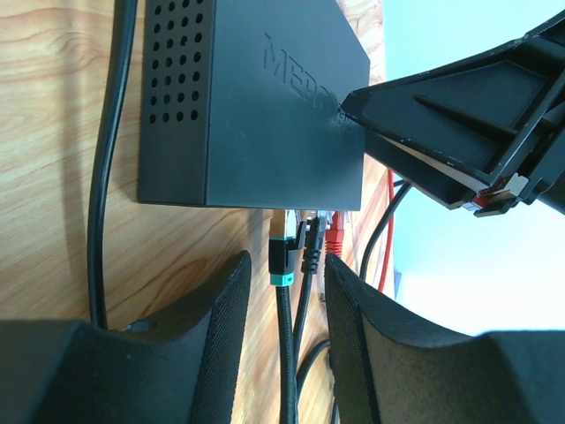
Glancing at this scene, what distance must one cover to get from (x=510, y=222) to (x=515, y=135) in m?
0.419

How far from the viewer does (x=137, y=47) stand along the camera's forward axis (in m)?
0.096

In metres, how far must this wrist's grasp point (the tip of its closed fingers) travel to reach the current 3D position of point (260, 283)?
0.025

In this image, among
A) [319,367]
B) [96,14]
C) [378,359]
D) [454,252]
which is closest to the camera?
[378,359]

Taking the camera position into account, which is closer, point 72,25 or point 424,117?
point 72,25

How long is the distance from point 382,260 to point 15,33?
0.428m

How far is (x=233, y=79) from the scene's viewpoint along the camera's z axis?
0.312 feet

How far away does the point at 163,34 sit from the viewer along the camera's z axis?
93 millimetres

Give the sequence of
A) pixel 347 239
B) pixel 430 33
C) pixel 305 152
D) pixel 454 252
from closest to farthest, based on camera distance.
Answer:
pixel 305 152 → pixel 347 239 → pixel 430 33 → pixel 454 252

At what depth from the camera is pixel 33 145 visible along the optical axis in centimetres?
7.4

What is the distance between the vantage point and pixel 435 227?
541mm

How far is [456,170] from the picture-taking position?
0.492 ft

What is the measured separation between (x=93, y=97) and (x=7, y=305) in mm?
51

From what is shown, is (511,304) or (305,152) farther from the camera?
(511,304)

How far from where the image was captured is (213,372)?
0.077m

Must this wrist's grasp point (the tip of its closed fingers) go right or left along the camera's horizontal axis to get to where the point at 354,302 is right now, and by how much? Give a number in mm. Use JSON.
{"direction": "right", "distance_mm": 19}

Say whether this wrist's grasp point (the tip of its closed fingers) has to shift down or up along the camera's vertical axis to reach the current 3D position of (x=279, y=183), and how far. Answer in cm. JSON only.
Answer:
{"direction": "up", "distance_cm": 3.1}

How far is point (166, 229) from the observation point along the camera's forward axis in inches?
4.34

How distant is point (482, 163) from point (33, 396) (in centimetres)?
16.8

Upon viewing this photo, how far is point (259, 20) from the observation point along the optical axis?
0.104m

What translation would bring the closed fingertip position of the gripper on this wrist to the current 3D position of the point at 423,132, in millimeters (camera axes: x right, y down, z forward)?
(64, -59, 11)

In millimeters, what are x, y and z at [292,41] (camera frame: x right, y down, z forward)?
(2, -63, 125)

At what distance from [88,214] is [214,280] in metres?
0.041

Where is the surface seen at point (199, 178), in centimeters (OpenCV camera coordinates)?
(-2.3, -0.9, 8.8)

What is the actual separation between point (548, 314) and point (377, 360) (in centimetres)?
66.8

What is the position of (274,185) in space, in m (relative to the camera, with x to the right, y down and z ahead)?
(-0.005, -0.010, 0.120)

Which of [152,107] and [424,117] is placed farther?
[424,117]
